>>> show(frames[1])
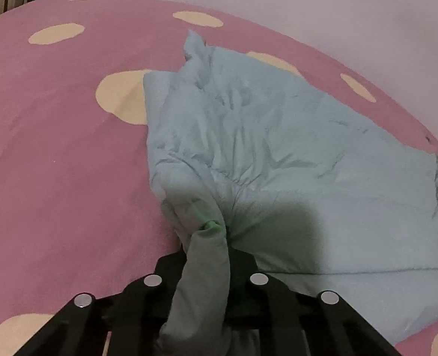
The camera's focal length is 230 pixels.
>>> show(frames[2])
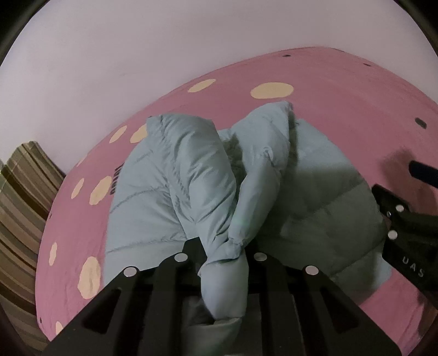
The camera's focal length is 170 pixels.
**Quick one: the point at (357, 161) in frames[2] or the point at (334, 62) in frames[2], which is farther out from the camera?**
The point at (334, 62) in frames[2]

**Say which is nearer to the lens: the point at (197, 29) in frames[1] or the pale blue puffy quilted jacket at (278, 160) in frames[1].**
The pale blue puffy quilted jacket at (278, 160) in frames[1]

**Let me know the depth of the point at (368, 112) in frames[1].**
Around 36.8 cm

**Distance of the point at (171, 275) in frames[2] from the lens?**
Around 6.4 cm

